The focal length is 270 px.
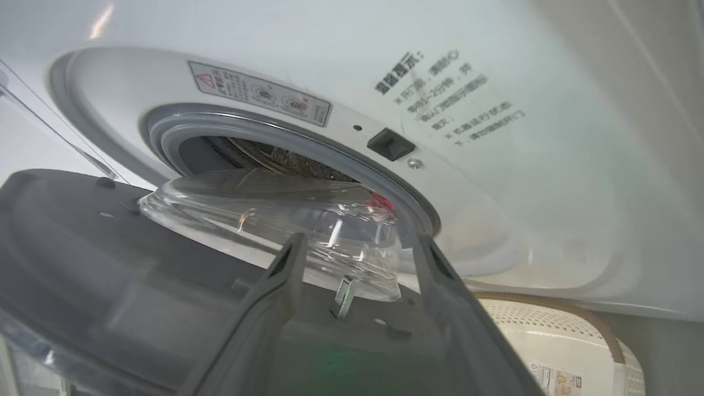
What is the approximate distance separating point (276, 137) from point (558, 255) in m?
0.212

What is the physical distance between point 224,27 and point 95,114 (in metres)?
0.240

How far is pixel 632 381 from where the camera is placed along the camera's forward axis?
25.7cm

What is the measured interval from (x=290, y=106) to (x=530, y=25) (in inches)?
4.78

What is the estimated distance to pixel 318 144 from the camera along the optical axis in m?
0.183

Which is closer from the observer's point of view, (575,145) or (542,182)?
(575,145)

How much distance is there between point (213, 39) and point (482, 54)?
9.4cm

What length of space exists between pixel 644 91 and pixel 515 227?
97 mm

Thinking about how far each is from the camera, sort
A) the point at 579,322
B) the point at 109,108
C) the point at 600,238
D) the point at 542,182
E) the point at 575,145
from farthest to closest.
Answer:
the point at 579,322, the point at 109,108, the point at 600,238, the point at 542,182, the point at 575,145

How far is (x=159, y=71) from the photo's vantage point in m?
0.157

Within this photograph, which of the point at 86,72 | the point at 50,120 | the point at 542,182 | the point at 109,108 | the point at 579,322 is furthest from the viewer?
the point at 579,322

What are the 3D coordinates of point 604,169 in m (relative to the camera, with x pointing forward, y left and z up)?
(0.098, -0.095, 0.019)

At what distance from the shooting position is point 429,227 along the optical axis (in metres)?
0.249

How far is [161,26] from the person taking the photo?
100mm

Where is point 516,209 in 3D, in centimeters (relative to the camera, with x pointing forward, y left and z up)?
(14.5, -8.9, 0.5)

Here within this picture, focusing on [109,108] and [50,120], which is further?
[50,120]

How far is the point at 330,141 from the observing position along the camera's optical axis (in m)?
0.180

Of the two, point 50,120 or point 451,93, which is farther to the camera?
point 50,120

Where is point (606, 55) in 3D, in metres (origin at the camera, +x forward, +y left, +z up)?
(0.071, -0.071, 0.046)

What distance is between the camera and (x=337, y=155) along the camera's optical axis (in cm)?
18.7

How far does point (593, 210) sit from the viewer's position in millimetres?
124

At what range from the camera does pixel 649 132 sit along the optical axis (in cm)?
8.2

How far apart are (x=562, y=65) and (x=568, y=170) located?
0.050 m
